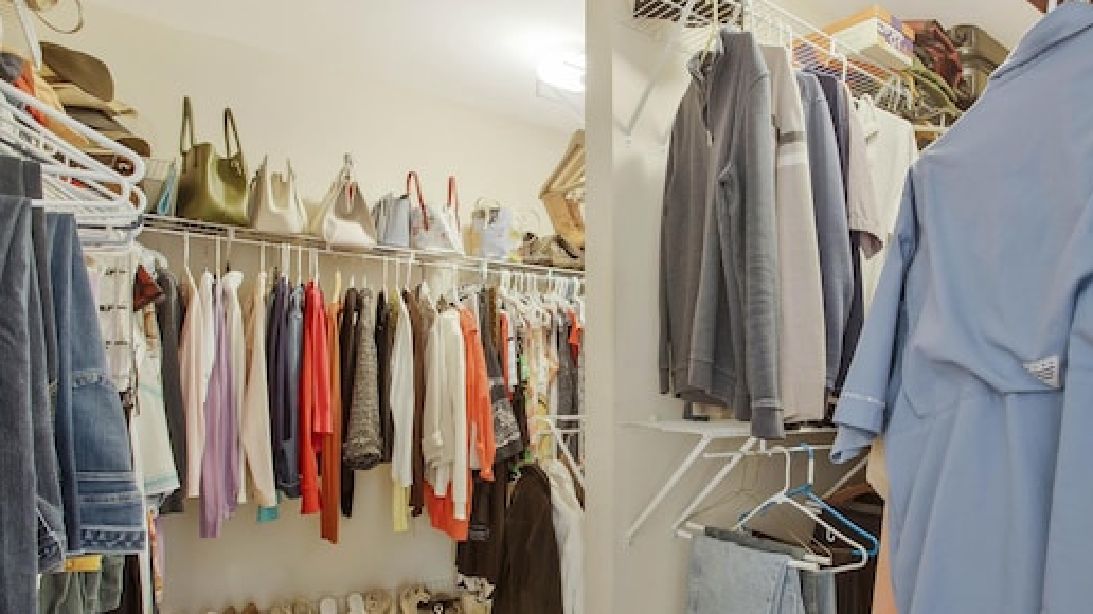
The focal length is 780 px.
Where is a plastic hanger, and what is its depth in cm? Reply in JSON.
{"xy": [818, 513], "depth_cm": 144.9}
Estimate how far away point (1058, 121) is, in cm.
80.9
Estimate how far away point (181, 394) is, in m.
1.840
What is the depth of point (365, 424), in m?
2.081
